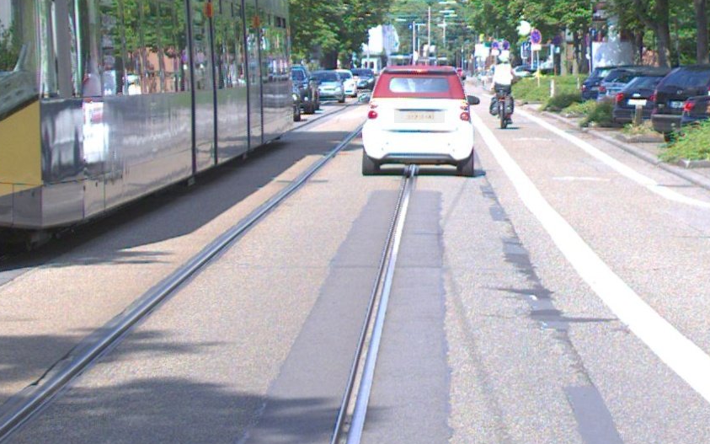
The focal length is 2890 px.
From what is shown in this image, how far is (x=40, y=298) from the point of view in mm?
19188

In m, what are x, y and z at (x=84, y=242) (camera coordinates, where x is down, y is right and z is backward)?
(0.18, -2.38, -25.54)

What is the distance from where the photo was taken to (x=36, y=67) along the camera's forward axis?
22859 mm

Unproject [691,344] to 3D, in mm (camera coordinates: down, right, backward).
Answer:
(674, 1869, -16058)

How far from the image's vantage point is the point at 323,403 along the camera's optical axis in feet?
43.1

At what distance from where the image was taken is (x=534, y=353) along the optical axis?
15.5 metres

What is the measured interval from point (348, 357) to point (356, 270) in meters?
6.14

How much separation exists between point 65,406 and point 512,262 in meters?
9.81

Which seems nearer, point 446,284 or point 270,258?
point 446,284

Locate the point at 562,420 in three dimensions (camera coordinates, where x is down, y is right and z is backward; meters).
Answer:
(0.84, 0.89, -12.37)

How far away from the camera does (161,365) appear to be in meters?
14.9

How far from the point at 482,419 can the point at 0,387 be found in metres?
2.60

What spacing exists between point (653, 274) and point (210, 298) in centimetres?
379

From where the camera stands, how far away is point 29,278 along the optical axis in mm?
21206

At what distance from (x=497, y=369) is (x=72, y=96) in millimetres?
8442

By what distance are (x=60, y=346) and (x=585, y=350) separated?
2.86 metres

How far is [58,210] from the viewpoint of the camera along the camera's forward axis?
21.8 metres

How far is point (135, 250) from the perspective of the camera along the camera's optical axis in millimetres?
24223

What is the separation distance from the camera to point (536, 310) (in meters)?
18.2
